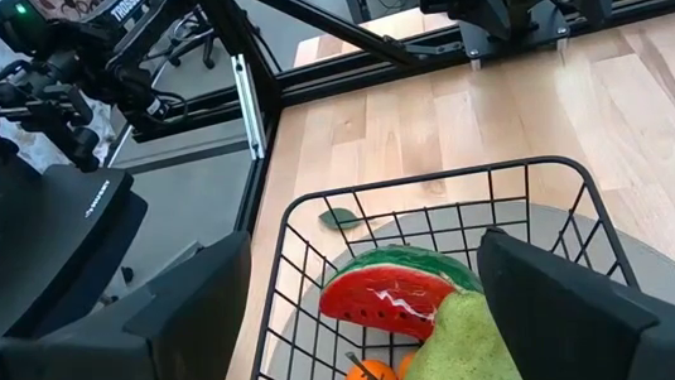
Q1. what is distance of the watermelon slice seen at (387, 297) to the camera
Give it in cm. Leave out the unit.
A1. 30.2

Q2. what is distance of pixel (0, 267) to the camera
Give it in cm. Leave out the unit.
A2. 110.7

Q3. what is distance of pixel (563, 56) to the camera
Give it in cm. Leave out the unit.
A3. 51.8

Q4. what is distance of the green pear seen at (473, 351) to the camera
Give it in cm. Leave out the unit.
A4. 23.7

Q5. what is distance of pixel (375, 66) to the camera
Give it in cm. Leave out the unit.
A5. 64.5

